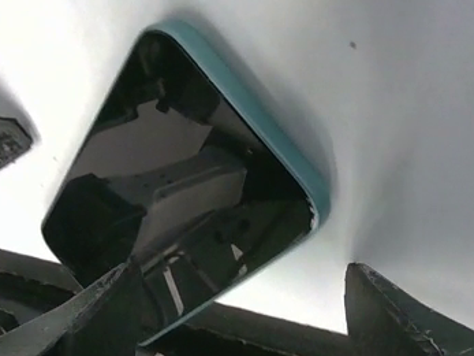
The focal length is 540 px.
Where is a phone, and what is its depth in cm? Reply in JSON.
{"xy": [185, 182], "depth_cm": 16.1}
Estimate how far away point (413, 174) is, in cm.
12.6
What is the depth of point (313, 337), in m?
0.185
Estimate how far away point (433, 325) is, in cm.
9.9
